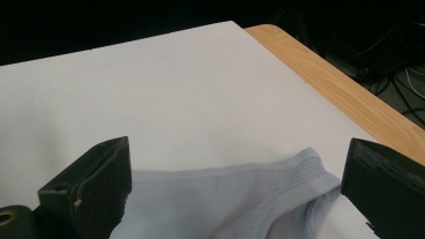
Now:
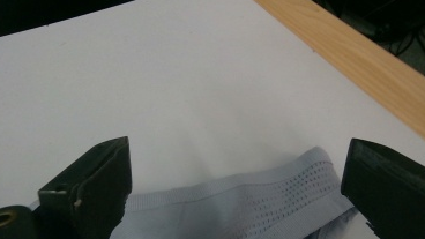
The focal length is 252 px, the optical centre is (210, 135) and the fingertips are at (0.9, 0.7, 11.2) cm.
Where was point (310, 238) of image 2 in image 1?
[305, 211]
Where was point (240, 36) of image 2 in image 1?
[246, 67]
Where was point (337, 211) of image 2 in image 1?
[325, 189]
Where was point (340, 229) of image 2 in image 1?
[327, 207]
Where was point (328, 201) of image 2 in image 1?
[318, 183]
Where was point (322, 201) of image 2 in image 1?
[314, 182]
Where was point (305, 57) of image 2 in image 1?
[298, 86]
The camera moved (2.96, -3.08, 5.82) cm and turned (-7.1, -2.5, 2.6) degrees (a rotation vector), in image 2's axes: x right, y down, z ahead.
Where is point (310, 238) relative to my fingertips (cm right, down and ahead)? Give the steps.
Same point in image 1: (305, 211)
Lens distortion: small
Without the rotation = (305, 211) rotated by (7.1, 2.5, -2.6) degrees = (318, 174)
Parallax in y = 174 − 238 = -64 px
Pixels from centre = 174 − 135 = 39 px
Depth = (focal length × move down − pixels from centre × move ahead) ÷ parallax = (252 × (-3.08) − 39 × 5.82) ÷ (-64) = (-776.16 − 226.98) ÷ (-64) = -1003.14 ÷ (-64) = 15.7 cm
Right of the camera = (x − centre x) × depth ÷ focal length = (310 − 210) × 15.7 ÷ 252 = 6.2 cm
Down from the camera = (y − centre y) × depth ÷ focal length = (238 − 135) × 15.7 ÷ 252 = 6.4 cm
Offset = (right, down, depth) − fingertips = (6.2, 6.4, 15.7) − (0.9, 0.7, 11.2) = (5.3, 5.7, 4.5) cm
Between the fingers? no
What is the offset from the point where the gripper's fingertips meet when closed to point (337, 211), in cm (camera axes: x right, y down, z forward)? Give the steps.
Same point in image 1: (325, 189)
Lens distortion: small
Without the rotation = (325, 189) rotated by (7.1, 2.5, -2.6) degrees = (338, 152)
Parallax in y = 152 − 211 = -59 px
Pixels from centre = 152 − 135 = 17 px
Depth = (focal length × move down − pixels from centre × move ahead) ÷ parallax = (252 × (-3.08) − 17 × 5.82) ÷ (-59) = (-776.16 − 98.94) ÷ (-59) = -875.1 ÷ (-59) = 14.8 cm
Right of the camera = (x − centre x) × depth ÷ focal length = (337 − 210) × 14.8 ÷ 252 = 7.5 cm
Down from the camera = (y − centre y) × depth ÷ focal length = (211 − 135) × 14.8 ÷ 252 = 4.5 cm
Offset = (right, down, depth) − fingertips = (7.5, 4.5, 14.8) − (0.9, 0.7, 11.2) = (6.6, 3.8, 3.6) cm
Between the fingers? no
